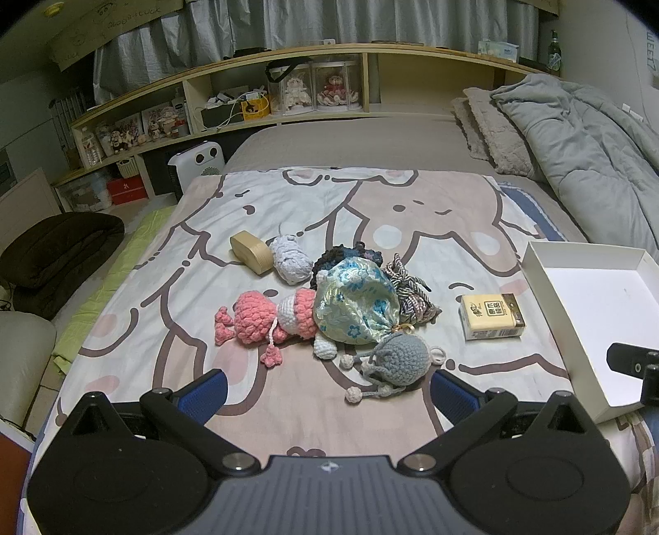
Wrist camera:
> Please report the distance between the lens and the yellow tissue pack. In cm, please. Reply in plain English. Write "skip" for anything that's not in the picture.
From the lens, the yellow tissue pack is about 30.2 cm away.
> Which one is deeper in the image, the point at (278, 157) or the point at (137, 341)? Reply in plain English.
In terms of distance to the camera, between the point at (137, 341) and the point at (278, 157) the larger belongs to the point at (278, 157).
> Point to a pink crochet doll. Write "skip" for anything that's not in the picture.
(263, 315)
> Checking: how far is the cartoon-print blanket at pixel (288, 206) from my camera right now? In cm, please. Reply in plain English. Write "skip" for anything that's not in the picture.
From the viewpoint of this photo, the cartoon-print blanket at pixel (288, 206) is 53.4 cm away.
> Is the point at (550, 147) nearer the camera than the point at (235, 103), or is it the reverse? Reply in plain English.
Of the point at (550, 147) and the point at (235, 103), the lower depth value goes to the point at (550, 147).
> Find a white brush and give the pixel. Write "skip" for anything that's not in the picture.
skip
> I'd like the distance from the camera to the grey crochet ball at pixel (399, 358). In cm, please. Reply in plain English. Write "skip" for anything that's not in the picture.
Measured from the camera, the grey crochet ball at pixel (399, 358) is 25.8 cm away.
